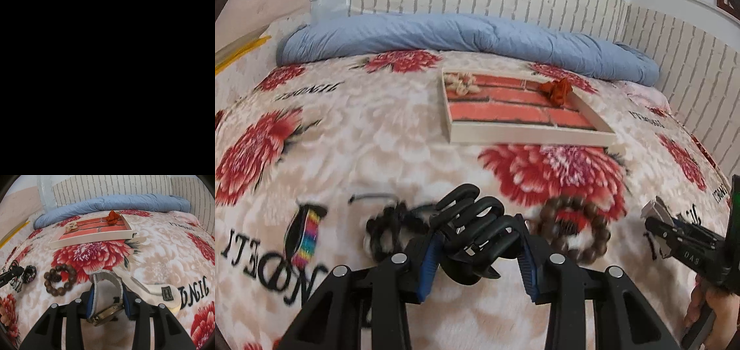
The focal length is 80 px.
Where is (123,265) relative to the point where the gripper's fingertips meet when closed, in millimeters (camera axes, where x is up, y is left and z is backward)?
(31, -35, -66)

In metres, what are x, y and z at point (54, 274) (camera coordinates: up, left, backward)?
(-0.028, 0.139, -0.182)

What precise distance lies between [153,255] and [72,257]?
0.24 m

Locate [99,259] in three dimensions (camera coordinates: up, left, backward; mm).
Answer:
(11, 22, -219)

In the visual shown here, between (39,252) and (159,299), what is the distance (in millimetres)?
447

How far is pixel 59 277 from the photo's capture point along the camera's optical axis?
0.576 ft

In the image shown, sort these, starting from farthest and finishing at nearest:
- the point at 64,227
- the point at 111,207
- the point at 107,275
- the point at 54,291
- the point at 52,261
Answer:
the point at 111,207
the point at 64,227
the point at 52,261
the point at 54,291
the point at 107,275

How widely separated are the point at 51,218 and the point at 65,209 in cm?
20.3

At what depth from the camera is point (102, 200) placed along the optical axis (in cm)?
63.0

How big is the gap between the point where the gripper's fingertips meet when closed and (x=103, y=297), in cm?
3.1

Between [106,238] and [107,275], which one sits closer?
[107,275]

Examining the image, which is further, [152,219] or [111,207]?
[111,207]

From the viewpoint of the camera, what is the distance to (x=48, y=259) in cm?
24.7

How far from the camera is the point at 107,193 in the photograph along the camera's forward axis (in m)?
0.83

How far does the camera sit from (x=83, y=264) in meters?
0.21

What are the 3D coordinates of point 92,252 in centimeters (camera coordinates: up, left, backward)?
(3.0, 4.4, -23.7)

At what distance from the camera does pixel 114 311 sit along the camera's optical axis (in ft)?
0.23

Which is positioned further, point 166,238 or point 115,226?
point 115,226

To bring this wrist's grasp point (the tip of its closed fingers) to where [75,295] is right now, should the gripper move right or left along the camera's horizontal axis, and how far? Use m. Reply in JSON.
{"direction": "left", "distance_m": 0.067}

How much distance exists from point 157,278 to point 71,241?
29.1cm

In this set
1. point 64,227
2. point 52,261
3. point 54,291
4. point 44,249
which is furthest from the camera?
point 64,227

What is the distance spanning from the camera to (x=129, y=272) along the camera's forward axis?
0.18 metres

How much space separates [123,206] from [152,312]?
0.79 m

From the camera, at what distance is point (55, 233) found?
42.2cm

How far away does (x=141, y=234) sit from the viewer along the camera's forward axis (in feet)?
0.94

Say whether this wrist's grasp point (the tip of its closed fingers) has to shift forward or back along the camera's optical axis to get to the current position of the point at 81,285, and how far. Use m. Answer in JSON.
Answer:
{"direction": "forward", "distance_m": 0.037}

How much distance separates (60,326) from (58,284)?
0.481 ft
